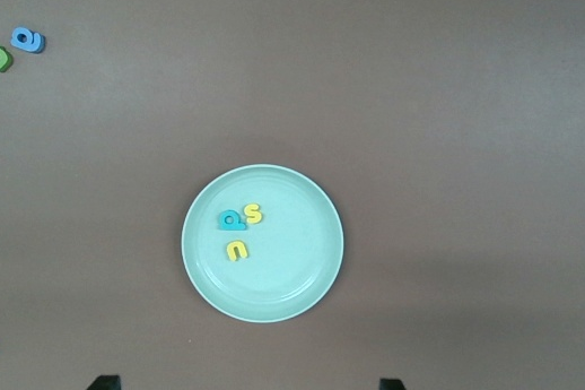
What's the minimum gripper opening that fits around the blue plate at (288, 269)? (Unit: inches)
7.8 inches

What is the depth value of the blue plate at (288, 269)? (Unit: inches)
22.2 inches

